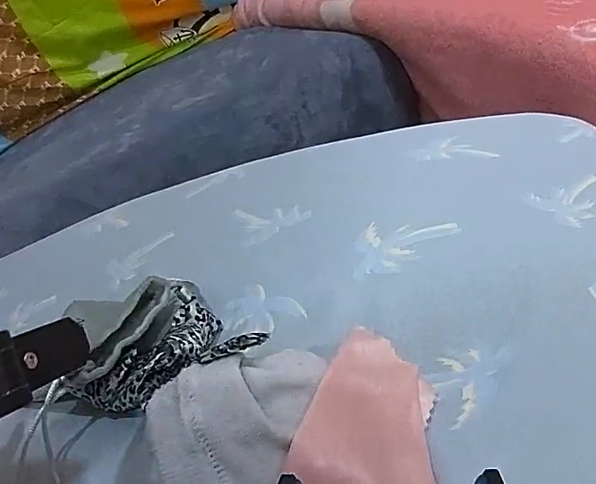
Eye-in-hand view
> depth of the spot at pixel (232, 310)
About 9.8 in.
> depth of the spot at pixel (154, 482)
About 7.2 in.
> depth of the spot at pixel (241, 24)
About 36.1 in.
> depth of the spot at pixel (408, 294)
About 8.8 in.
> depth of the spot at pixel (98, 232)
About 15.0 in.
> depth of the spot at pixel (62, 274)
About 13.7 in.
